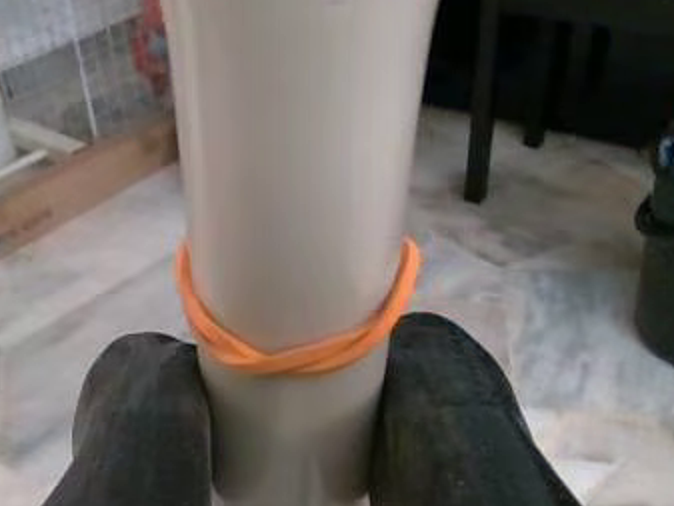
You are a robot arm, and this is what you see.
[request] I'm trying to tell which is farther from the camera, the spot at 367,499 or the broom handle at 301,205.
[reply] Looks like the spot at 367,499.
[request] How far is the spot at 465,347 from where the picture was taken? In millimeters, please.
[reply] Roughly 95 millimeters.
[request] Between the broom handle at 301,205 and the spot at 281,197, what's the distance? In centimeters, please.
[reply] Just about 0.2 centimeters.
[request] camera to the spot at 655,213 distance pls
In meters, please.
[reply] Its depth is about 1.103 meters.
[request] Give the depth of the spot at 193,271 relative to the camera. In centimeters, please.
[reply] Estimated at 7.9 centimeters.
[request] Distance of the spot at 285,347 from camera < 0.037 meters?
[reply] No.
